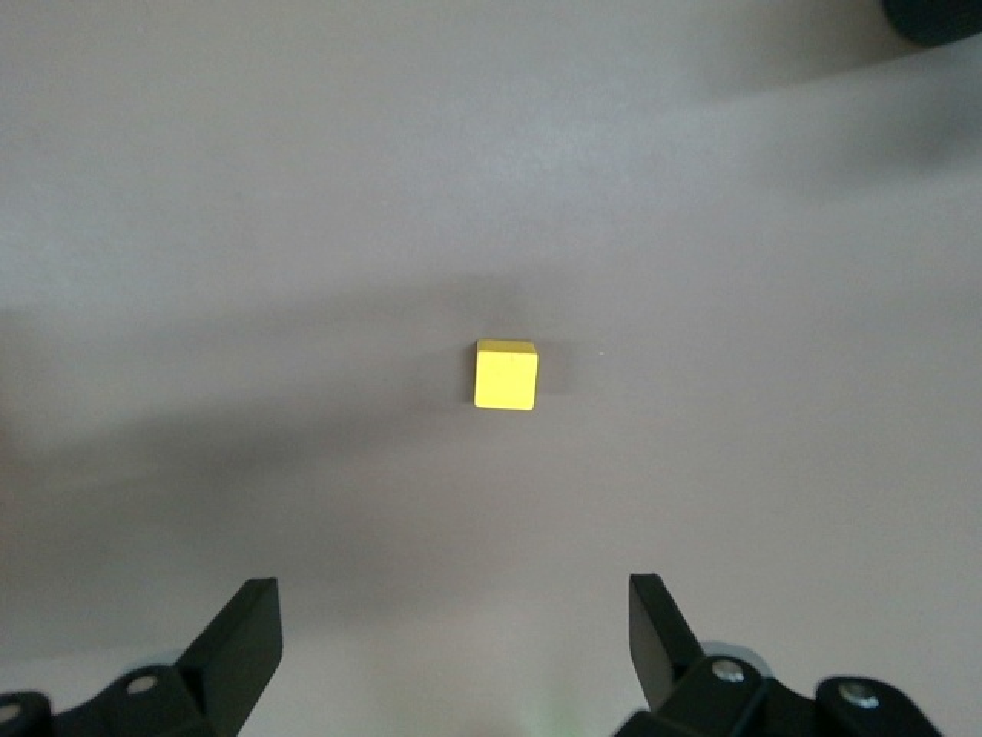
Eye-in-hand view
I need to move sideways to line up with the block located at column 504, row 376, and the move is 2.2 cm right.
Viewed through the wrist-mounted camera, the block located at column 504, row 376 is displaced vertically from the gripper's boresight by 1.6 cm up.
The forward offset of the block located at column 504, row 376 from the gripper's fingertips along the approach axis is 33.7 cm.
